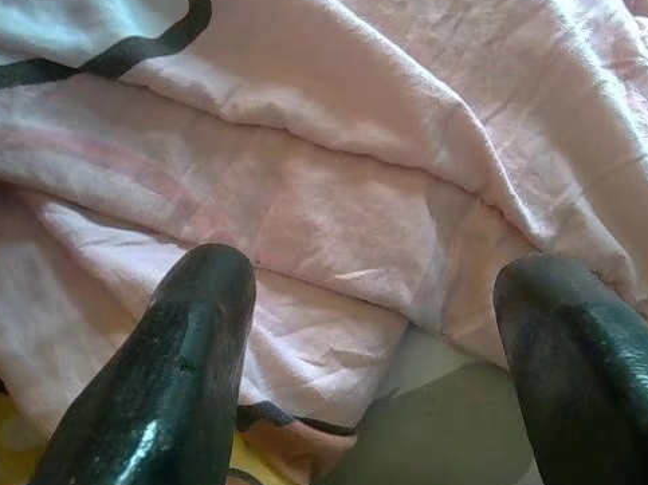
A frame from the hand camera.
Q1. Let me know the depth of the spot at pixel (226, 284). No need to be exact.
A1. roughly 0.09 m

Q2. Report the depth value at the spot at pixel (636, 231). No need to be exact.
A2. roughly 0.19 m

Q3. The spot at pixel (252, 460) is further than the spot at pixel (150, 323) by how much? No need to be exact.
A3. roughly 0.11 m

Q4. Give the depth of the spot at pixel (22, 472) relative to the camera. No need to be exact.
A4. roughly 0.20 m

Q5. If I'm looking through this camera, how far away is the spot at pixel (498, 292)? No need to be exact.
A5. roughly 0.10 m

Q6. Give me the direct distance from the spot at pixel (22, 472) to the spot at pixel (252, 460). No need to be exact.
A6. roughly 0.09 m

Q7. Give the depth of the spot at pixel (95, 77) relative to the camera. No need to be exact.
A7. roughly 0.20 m

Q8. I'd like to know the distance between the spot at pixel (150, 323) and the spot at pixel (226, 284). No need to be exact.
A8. roughly 0.02 m

